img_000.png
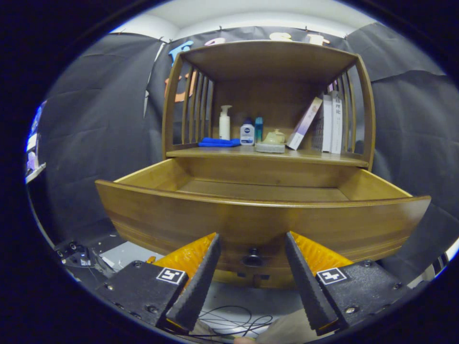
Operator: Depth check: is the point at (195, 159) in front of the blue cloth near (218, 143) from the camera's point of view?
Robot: yes
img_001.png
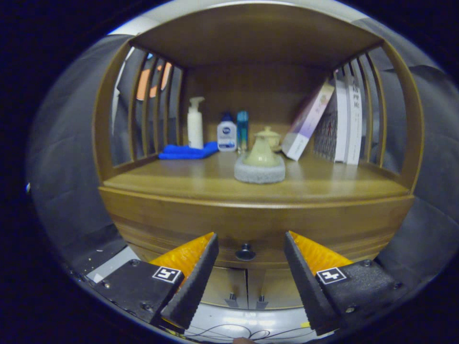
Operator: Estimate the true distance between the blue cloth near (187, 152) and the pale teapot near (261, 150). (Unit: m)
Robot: 0.235
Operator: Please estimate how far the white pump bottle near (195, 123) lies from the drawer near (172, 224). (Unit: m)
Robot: 0.352
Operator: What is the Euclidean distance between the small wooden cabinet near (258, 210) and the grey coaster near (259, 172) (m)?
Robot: 0.063
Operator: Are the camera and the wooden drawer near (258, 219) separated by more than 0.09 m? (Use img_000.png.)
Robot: yes
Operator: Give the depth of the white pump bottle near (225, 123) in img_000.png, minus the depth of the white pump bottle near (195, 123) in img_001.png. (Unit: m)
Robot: 0.185
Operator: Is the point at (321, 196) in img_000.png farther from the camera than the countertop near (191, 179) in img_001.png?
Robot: yes
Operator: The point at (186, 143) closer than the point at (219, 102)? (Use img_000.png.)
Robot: yes
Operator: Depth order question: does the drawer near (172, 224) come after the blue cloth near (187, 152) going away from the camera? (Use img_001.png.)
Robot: no
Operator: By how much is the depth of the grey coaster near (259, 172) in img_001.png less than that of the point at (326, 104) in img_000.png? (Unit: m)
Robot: 0.218
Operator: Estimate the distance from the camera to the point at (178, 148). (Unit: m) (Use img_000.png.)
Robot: 0.457
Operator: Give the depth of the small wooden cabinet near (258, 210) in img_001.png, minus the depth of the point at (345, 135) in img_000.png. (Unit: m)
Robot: -0.241
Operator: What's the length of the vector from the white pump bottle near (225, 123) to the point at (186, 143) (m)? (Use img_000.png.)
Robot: 0.202
